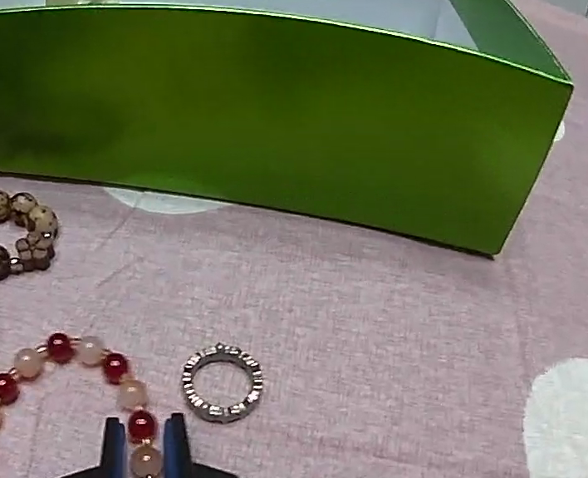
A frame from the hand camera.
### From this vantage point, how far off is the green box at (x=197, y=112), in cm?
Roughly 15.8 centimetres.

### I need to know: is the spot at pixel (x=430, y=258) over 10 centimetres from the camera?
Yes.

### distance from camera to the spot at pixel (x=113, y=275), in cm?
Roughly 15.7 centimetres.

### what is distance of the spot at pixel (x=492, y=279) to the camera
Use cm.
Roughly 17.9 centimetres.

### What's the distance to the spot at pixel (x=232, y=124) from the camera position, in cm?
Roughly 16.0 centimetres.

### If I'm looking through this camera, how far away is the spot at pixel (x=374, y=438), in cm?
Roughly 13.1 centimetres.

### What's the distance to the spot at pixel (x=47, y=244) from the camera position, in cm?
Roughly 15.4 centimetres.

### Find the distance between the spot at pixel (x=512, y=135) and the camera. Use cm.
Roughly 14.8 centimetres.

